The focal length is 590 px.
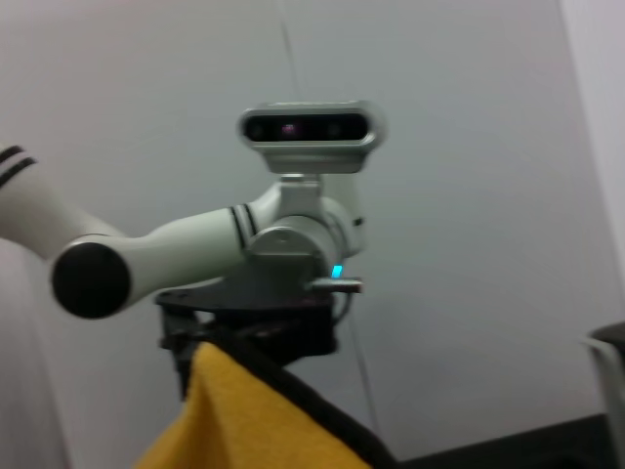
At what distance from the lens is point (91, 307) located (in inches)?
16.82

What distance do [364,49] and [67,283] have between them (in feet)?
1.754

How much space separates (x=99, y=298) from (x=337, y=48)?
512 millimetres

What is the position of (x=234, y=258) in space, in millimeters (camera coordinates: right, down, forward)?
(-66, 17, 464)

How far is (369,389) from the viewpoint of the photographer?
2.587ft

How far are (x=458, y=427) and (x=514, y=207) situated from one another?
30.8 cm

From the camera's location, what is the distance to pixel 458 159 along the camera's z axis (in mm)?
813

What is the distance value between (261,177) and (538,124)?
39.2 cm

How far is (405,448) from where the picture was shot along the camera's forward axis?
793 millimetres

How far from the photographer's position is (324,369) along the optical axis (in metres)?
0.784

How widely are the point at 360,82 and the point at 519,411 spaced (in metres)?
0.496

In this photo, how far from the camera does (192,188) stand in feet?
2.528

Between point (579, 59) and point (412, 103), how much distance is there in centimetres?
24.1

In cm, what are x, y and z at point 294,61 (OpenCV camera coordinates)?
(-3.3, -23.6, 79.3)

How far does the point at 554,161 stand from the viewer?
827mm

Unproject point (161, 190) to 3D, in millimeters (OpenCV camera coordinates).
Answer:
(-203, -61, 766)

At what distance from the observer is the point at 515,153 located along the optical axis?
822 millimetres

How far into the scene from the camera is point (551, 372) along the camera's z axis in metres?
0.815
